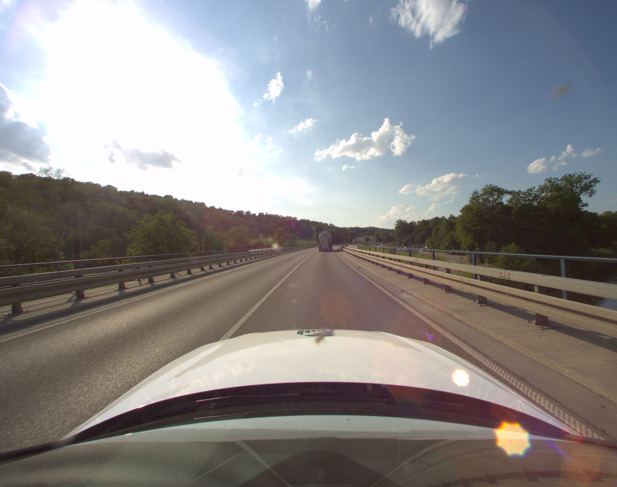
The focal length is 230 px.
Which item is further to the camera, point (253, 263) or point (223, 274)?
point (253, 263)

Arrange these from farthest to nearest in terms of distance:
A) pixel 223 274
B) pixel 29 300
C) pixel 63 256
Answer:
pixel 63 256, pixel 223 274, pixel 29 300

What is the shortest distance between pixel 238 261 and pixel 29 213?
38.9 m

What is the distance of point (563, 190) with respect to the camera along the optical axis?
6596 centimetres

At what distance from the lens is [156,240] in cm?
3404

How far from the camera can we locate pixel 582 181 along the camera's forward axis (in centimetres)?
6171

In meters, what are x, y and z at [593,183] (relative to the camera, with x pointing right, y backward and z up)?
(72.43, -59.66, 14.83)

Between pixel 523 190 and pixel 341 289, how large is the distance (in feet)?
289

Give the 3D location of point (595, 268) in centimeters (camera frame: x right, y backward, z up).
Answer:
(7953, -6500, -722)

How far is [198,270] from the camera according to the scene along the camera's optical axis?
45.3 ft

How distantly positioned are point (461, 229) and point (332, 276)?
214 ft

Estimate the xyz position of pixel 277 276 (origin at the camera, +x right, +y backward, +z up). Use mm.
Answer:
(-1689, -10946, -1617)

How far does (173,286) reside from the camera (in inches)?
345

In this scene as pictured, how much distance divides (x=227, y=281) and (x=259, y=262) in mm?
10605

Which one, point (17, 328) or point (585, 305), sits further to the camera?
point (17, 328)

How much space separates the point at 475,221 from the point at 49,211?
83.2 meters

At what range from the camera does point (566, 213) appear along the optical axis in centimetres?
6528

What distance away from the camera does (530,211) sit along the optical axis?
57.3 m

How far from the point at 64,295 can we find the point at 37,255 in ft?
142

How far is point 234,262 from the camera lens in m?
18.1

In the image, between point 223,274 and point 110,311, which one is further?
point 223,274

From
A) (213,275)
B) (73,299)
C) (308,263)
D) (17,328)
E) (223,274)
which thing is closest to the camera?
(17,328)

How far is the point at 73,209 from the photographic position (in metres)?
34.5
